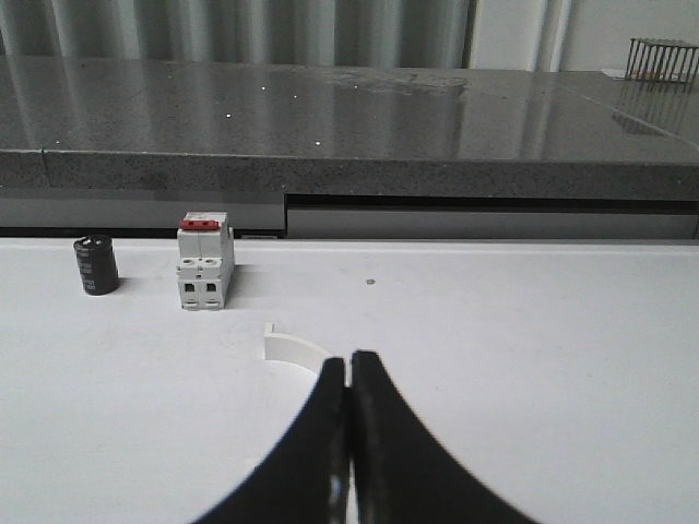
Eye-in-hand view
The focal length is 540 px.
Is it the case that the surface at (475, 75) is closer to the camera than the surface at (688, 366)?
Options: Yes | No
-> No
Is it the case that the surface at (48, 176) is closer to the camera than the surface at (423, 412)?
Options: Yes | No
-> No
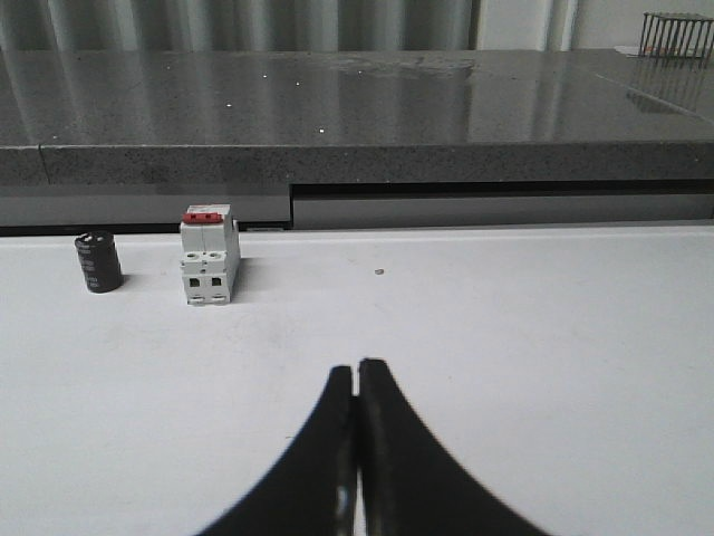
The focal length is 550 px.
Is it the case that the surface at (627, 227) is closer to the camera than the surface at (183, 443)?
Options: No | Yes
-> No
Is it the case that the surface at (304, 342) is closer to the camera than the surface at (223, 48)?
Options: Yes | No
-> Yes
